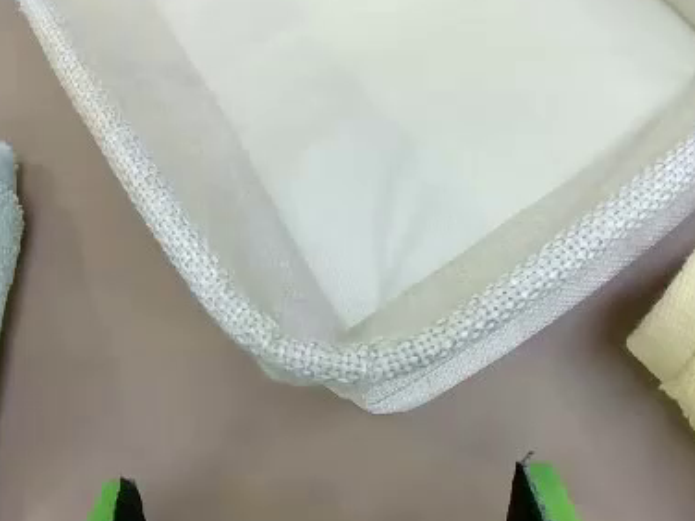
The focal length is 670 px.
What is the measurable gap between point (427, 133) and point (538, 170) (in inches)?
1.71

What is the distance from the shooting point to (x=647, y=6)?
25.0 centimetres

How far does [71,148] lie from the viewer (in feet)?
0.886

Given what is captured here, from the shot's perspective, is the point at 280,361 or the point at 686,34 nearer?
the point at 280,361

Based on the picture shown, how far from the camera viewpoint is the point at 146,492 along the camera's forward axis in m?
0.242

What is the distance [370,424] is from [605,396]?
3.49 inches

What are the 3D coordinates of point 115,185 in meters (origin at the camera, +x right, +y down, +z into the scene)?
(-0.095, -0.032, 0.265)

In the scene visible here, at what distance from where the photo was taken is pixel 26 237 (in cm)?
26.5

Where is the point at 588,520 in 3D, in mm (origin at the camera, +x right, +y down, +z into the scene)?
(92, 95, 227)

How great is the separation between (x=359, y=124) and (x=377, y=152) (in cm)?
1.3

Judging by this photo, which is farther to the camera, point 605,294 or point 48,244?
point 48,244

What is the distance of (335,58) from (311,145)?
0.124ft

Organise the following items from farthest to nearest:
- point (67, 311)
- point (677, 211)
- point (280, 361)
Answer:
point (67, 311) → point (677, 211) → point (280, 361)

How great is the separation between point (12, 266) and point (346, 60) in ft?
0.521

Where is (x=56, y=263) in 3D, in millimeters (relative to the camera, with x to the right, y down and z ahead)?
(-121, 0, 262)

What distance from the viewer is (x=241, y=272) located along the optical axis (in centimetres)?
12.7

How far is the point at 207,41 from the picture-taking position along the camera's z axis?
0.264m

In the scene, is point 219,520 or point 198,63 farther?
point 198,63

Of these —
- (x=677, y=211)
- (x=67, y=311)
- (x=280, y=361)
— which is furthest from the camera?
(x=67, y=311)

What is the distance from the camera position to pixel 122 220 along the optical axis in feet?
0.859

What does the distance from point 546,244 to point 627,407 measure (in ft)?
0.499

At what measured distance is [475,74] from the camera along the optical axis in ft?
0.822

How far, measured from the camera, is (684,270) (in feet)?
0.593
